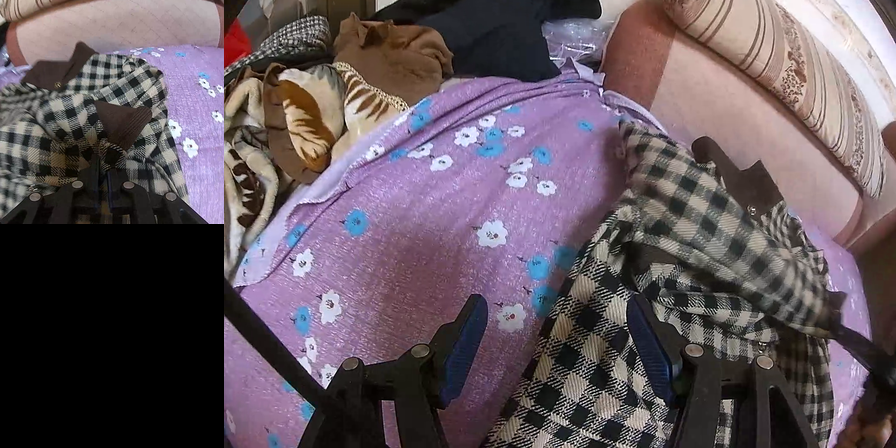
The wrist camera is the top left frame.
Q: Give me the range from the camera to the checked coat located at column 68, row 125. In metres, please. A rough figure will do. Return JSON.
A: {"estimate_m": 0.13}
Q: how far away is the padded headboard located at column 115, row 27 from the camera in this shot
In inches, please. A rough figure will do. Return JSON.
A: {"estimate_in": 13}
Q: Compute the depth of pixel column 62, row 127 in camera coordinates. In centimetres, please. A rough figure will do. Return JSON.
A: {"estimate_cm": 13}
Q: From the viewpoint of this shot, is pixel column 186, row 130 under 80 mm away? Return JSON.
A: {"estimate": false}
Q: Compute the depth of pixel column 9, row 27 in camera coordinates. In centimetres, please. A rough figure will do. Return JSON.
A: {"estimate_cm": 34}
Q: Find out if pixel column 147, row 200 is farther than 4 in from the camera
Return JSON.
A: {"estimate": false}
